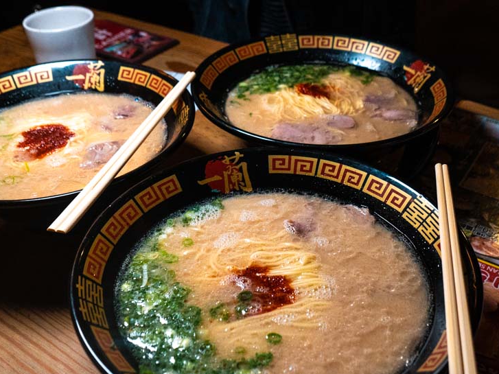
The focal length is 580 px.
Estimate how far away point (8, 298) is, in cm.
35.2
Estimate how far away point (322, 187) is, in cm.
36.6
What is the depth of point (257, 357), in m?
0.28
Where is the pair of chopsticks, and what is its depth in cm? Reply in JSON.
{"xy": [116, 162], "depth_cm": 34.4}
